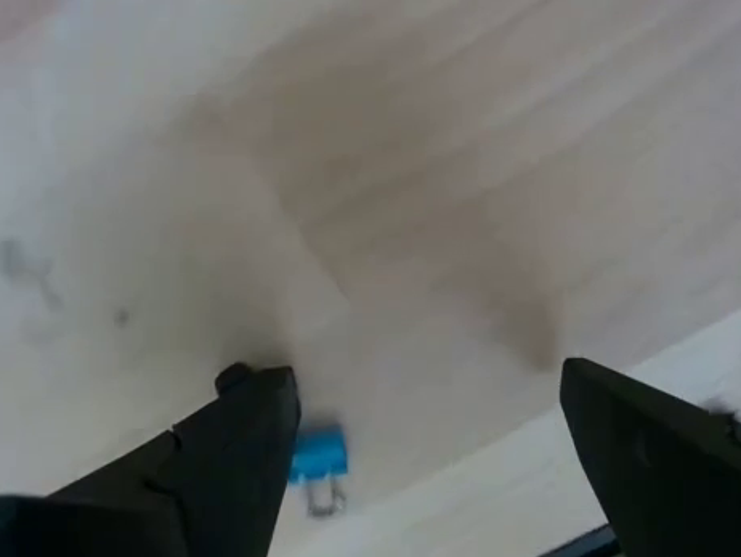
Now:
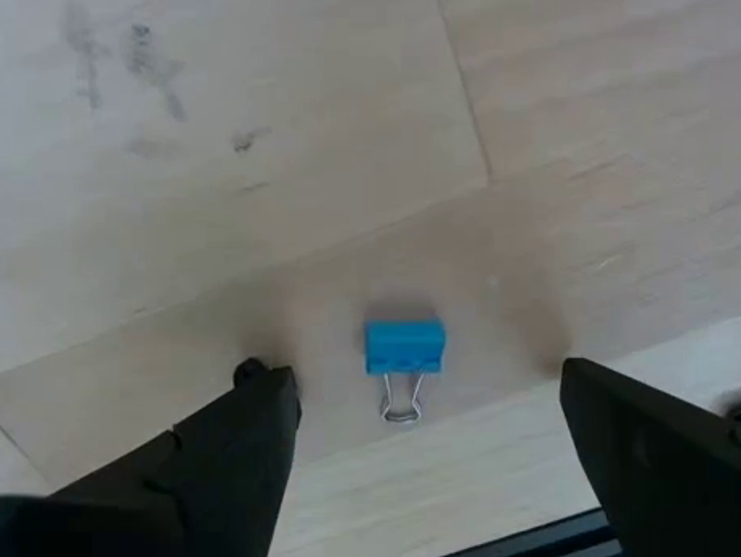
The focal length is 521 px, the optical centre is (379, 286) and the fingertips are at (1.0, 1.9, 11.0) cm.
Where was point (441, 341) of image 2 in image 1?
[343, 454]
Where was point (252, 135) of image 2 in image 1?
[127, 307]
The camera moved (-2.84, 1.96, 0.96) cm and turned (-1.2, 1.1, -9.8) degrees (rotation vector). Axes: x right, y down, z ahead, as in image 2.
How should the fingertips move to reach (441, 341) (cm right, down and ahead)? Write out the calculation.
In image 1: (343, 454)
Lens distortion: small
With the camera's turn undone = (343, 454) rotated by (1.2, -1.1, 9.8) degrees = (306, 433)
Parallax in x = 306 - 441 = -135 px
Pixels from centre = 306 - 379 = -73 px
Depth = (focal length · move right - pixels from centre · move ahead) / parallax = (521 · (-2.84) - (-73) · 0.96) / (-135) = (-1479.64 - (-70.08)) / (-135) = -1409.56 / (-135) = 10.4 cm
Right of the camera = (x - centre x) · depth / focal length = (441 - 379) · 10.4 / 521 = 1.2 cm
Down from the camera = (y - centre y) · depth / focal length = (341 - 286) · 10.4 / 521 = 1.1 cm
From the fingertips = (right, down, depth) - fingertips = (1.2, 1.1, 10.4) - (1.0, 1.9, 11.0) = (0.2, -0.8, -0.6) cm
Would the fingertips close on that exact spot? yes
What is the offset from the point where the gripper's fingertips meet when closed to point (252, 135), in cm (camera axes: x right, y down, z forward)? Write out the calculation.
In image 1: (127, 307)
Lens distortion: small
With the camera's turn undone = (127, 307) rotated by (1.2, -1.1, 9.8) degrees = (116, 252)
Parallax in x = 116 - 252 = -136 px
Pixels from centre = 116 - 379 = -263 px
Depth = (focal length · move right - pixels from centre · move ahead) / parallax = (521 · (-2.84) - (-263) · 0.96) / (-136) = (-1479.64 - (-252.48)) / (-136) = -1227.16 / (-136) = 9.0 cm
Right of the camera = (x - centre x) · depth / focal length = (252 - 379) · 9.0 / 521 = -2.2 cm
Down from the camera = (y - centre y) · depth / focal length = (135 - 286) · 9.0 / 521 = -2.6 cm
From the fingertips = (right, down, depth) - fingertips = (-2.2, -2.6, 9.0) - (1.0, 1.9, 11.0) = (-3.2, -4.5, -2.0) cm
Would the fingertips close on that exact spot? no
